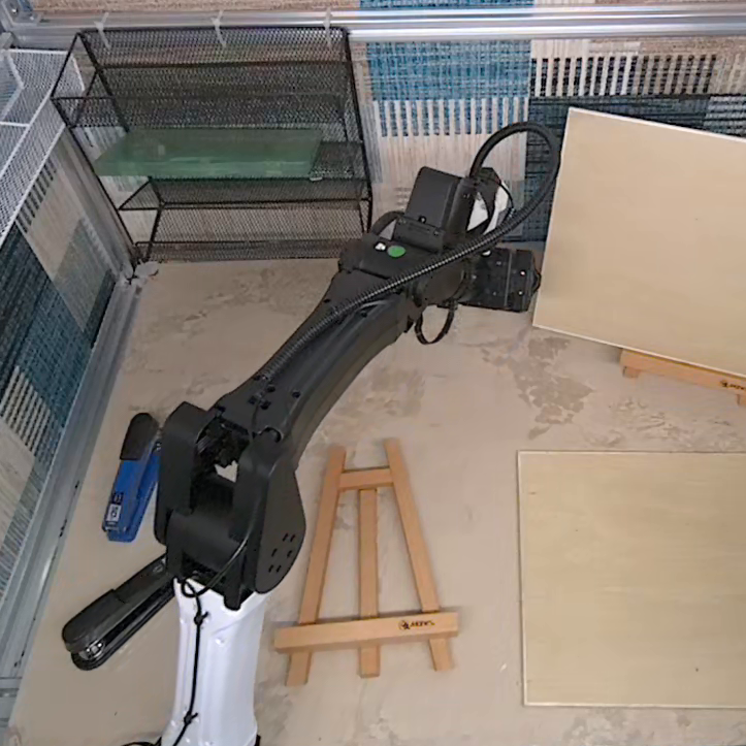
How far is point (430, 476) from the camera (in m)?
0.990
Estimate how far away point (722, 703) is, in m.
0.808
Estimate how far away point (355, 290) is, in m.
0.645
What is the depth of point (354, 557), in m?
0.917
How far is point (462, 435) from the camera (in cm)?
102.4
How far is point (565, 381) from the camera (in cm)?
107.5
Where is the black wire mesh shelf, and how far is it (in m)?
(198, 137), 1.084 m
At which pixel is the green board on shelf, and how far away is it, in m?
(142, 151), 1.003 m
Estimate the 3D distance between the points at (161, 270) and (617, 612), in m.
0.843
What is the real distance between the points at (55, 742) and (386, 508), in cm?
41.1
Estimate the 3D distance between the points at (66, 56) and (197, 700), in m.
0.721
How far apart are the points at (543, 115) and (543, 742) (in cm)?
77.9
